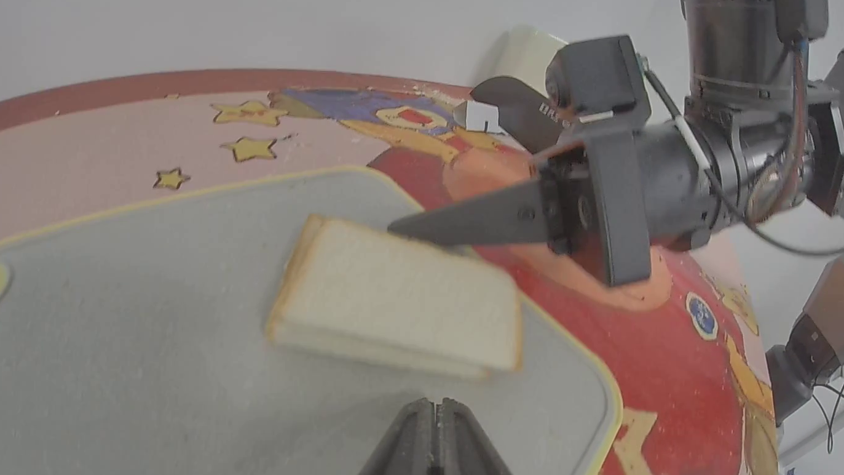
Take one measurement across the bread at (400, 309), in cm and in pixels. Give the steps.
Physical span ≈ 4.4 cm
Edge pixels: (389, 365), (415, 241)
Span in the image = √((415 - 389)² + (365 - 241)²) = 127 px
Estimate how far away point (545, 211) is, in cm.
12.9
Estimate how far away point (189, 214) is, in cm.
13.0
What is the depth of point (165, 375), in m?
0.076
